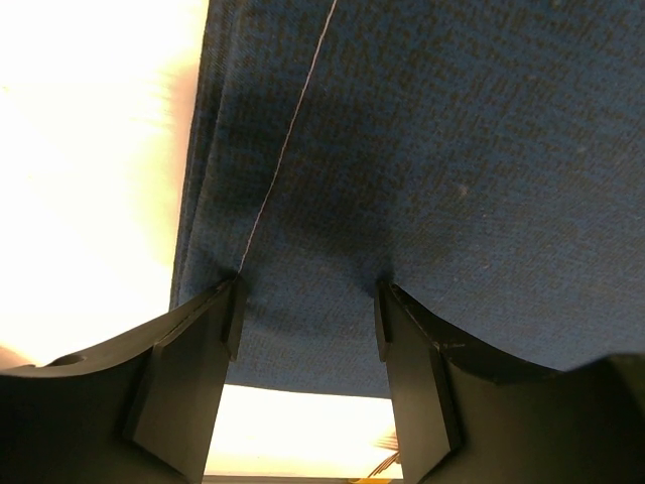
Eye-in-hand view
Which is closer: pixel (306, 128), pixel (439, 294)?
pixel (306, 128)
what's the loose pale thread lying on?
the dark blue cloth
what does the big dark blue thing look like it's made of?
woven fabric, maybe denim
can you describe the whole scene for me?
a dark blue piece of cloth lies on a bright, pale surface, with a thin light line like a thread running across it. two dark gripper fingers reach in from the bottom corners over the cloth. the light is strong enough that the pale surface looks washed out.
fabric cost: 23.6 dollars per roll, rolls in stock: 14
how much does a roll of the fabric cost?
23.6 dollars
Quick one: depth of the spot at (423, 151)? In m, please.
0.113 m
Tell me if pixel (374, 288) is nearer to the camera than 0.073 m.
no
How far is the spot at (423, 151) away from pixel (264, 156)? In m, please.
0.045 m
